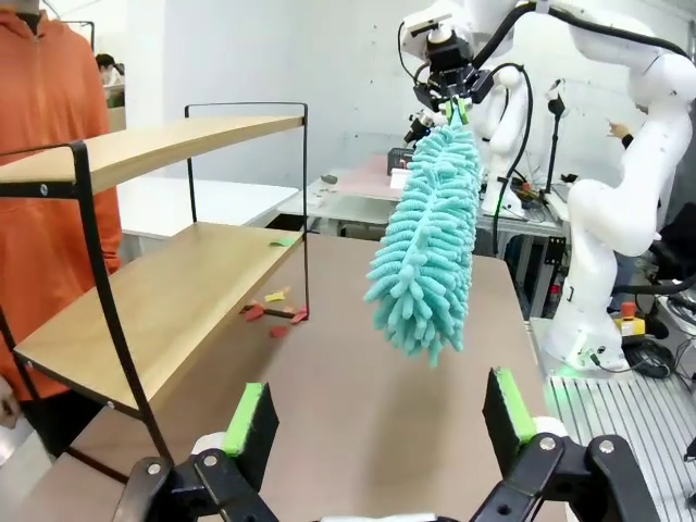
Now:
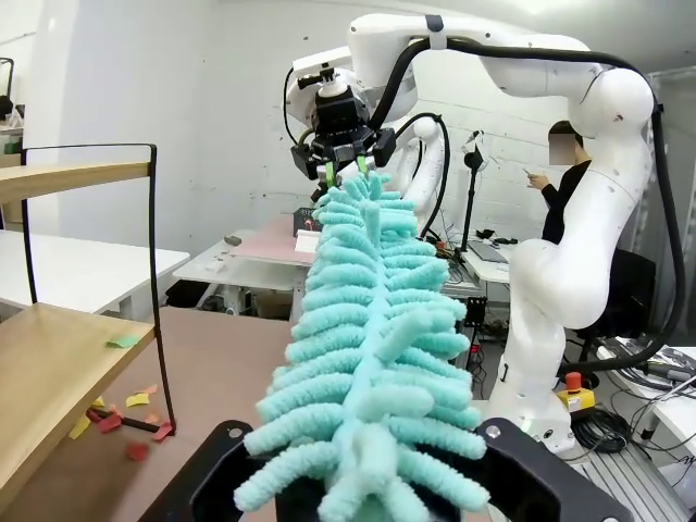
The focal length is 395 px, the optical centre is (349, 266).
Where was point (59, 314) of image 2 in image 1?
[219, 228]
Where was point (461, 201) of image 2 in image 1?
[546, 145]
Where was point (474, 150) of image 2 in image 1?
[557, 98]
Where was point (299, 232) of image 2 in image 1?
[393, 170]
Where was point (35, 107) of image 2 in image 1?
[136, 64]
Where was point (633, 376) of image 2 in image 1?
[681, 314]
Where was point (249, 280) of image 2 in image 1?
[347, 214]
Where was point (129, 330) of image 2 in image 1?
[285, 235]
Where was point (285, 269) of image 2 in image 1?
[380, 204]
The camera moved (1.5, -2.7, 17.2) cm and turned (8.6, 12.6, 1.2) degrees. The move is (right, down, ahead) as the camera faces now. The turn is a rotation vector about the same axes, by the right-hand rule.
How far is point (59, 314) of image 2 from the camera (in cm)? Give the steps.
In image 1: (219, 228)
Lens distortion: too large to triangulate
Depth ~ 38.0 cm
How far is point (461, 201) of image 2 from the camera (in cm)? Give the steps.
In image 1: (546, 145)
Lens distortion: too large to triangulate
Depth ~ 300.5 cm
